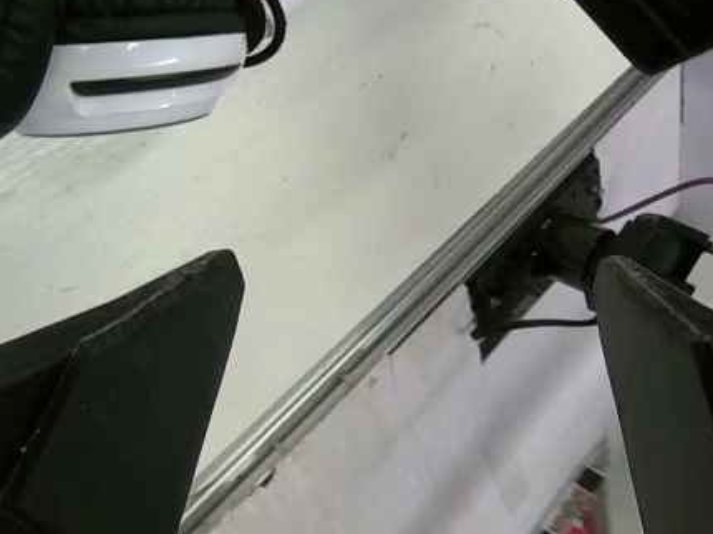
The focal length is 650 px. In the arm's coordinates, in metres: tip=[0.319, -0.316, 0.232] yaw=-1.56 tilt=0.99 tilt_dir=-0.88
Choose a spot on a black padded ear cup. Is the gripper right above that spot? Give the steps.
Black padded ear cup: at (10, 40)
Spot straight below the gripper: (60, 132)
Offset right in the image: about -0.041 m
Offset up in the image: about 0.047 m
Image right, in the arm's axes = (cos(yaw), sin(yaw)) = (cos(-1.56), sin(-1.56)) = (0.011, -1.000)
Image up, in the arm's axes = (-sin(yaw), cos(yaw)) = (1.000, 0.011)
Move = offset right * image right + offset up * image up = -0.041 * (0.011, -1.000) + 0.047 * (1.000, 0.011) = (0.047, 0.042) m
New position = tip + move = (0.319, -0.316) + (0.047, 0.042) = (0.366, -0.274) m
Distance to move = sqrt(0.047^2 + 0.042^2) = 0.063 m
Lined up (within 0.02 m)? 0.063 >= 0.02, so no
